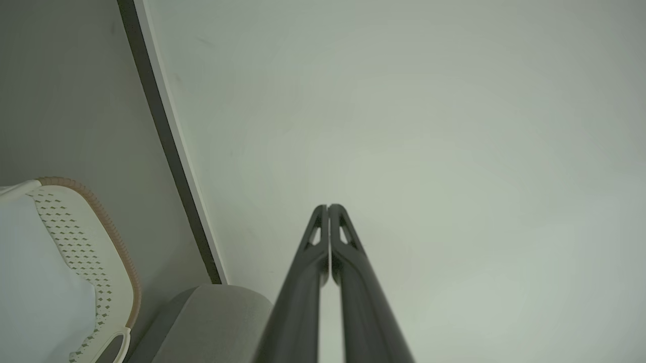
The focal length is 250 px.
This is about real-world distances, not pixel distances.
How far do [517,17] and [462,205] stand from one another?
484 millimetres

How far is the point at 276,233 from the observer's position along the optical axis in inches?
33.15

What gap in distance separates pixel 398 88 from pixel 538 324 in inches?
46.18

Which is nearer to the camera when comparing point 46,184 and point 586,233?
point 46,184

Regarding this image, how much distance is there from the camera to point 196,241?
0.874 metres

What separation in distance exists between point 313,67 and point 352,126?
173 mm

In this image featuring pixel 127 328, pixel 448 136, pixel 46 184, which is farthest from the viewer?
pixel 448 136

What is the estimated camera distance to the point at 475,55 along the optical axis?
55.4 cm

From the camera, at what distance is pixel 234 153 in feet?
2.311

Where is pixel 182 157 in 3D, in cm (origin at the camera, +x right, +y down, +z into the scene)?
(-40.6, -10.1, 70.4)

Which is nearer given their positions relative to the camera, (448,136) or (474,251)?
(448,136)

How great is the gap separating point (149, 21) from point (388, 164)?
68.1 cm

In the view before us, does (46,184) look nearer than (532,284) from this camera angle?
Yes

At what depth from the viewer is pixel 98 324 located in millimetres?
408

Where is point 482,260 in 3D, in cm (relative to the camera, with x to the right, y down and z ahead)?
(55.6, 24.0, 85.1)

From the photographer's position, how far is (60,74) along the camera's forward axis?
42.1 centimetres

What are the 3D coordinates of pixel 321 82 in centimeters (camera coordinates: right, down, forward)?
(-0.5, -26.9, 60.1)

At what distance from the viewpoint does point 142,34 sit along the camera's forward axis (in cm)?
55.2

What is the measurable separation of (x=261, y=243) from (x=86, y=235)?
1.730ft

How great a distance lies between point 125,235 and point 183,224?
230 mm

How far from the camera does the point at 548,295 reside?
0.916 m

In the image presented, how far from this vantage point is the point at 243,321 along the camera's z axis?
0.615m

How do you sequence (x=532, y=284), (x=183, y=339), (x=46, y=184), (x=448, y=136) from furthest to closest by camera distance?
(x=532, y=284) > (x=448, y=136) > (x=183, y=339) > (x=46, y=184)
